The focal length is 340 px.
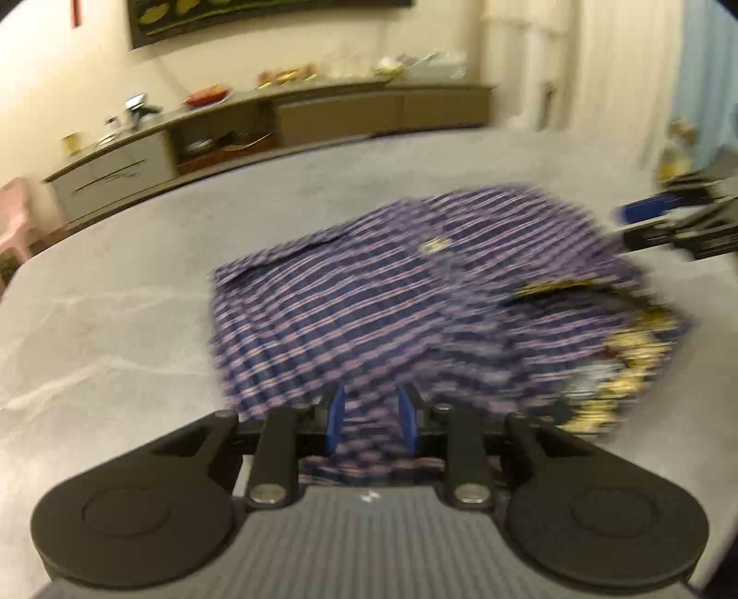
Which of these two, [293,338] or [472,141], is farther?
[472,141]

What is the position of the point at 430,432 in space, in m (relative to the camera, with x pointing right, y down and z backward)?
(0.016, 0.034, -0.092)

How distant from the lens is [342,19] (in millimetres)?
1263

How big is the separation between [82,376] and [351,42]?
184.3 cm

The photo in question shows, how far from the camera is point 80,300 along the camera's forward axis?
0.28 metres

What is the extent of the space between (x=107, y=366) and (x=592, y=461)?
31.8 centimetres

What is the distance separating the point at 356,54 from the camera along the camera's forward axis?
136.7 cm

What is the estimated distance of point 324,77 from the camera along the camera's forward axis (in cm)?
141.1

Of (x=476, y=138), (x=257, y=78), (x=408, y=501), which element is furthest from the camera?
(x=257, y=78)

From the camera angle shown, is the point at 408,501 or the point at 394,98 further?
the point at 394,98

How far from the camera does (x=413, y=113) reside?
143.5cm

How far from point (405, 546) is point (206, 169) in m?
1.56

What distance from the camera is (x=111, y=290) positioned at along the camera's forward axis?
29.2 cm

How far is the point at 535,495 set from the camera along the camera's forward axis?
56mm

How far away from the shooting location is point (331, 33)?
1.31m

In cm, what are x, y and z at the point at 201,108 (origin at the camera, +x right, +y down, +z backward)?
(-73.8, -87.4, -117.1)

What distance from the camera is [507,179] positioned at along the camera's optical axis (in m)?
0.44

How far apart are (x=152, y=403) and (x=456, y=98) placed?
1765 mm

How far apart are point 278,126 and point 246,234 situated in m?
1.20

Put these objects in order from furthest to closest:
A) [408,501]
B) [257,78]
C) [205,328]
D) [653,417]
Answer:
[257,78]
[205,328]
[653,417]
[408,501]

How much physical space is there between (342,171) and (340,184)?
0.155 feet

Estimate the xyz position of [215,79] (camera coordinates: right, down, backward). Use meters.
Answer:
(-0.759, -1.110, -1.261)

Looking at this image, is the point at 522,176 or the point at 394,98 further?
the point at 394,98
